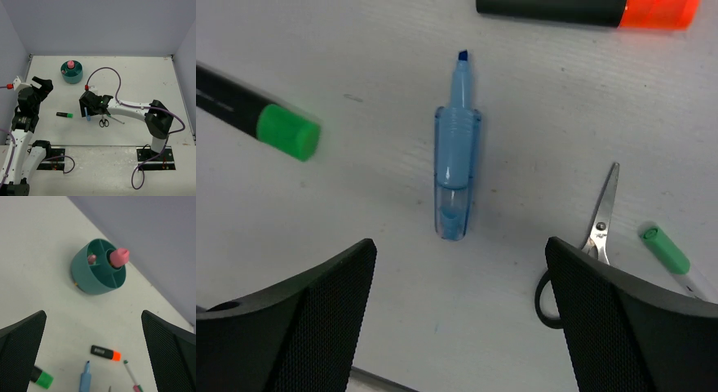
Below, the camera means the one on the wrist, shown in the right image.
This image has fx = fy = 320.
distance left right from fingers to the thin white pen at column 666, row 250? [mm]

123 millimeters to the right

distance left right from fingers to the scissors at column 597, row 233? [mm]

85 millimeters to the right

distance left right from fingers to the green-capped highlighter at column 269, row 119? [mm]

119 millimeters to the left

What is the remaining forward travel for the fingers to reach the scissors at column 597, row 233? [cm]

3 centimeters

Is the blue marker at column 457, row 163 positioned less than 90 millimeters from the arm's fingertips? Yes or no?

yes

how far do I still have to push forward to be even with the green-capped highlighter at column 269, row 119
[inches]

3 inches

